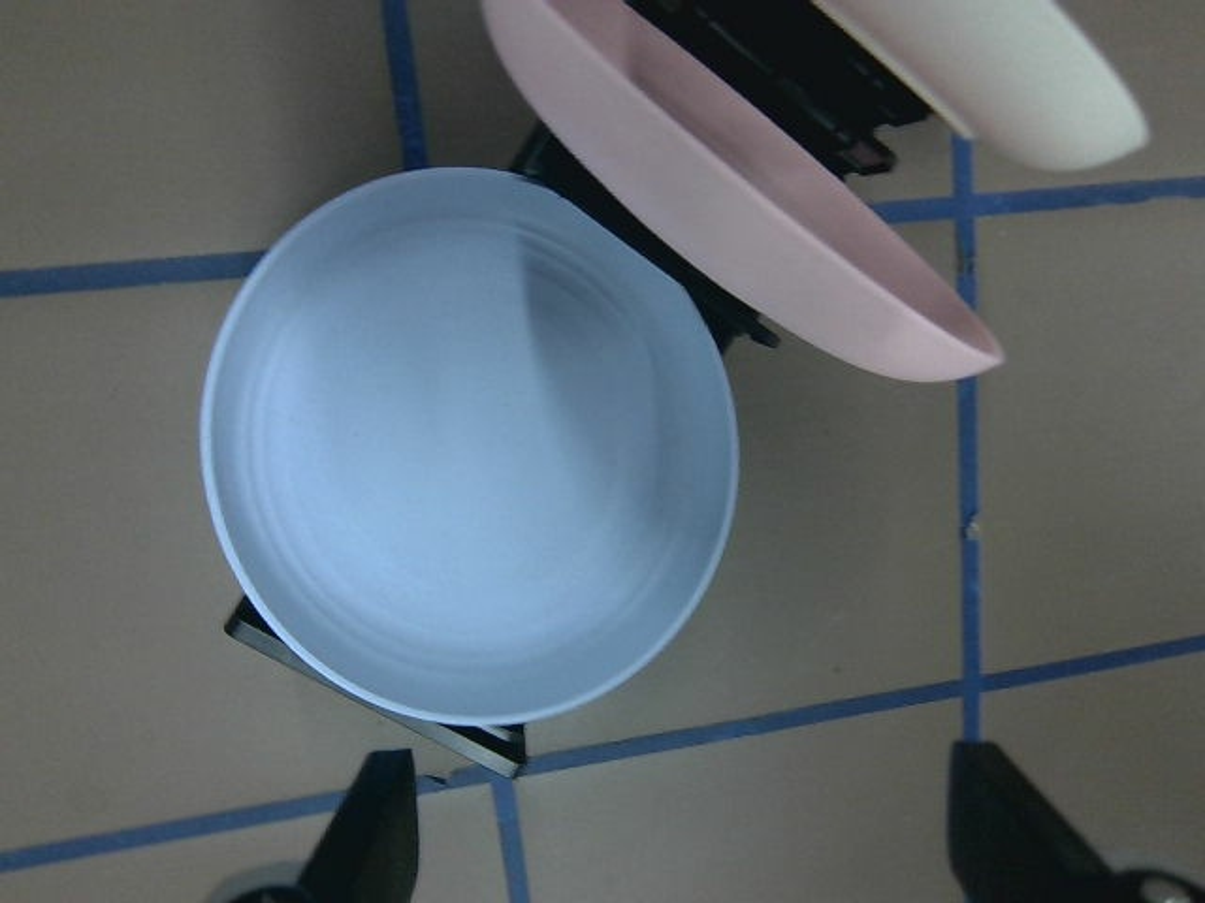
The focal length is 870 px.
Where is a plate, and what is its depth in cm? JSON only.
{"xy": [471, 424], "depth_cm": 35.5}
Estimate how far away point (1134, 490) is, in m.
0.44
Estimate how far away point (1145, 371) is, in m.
0.43
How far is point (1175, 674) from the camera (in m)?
0.47
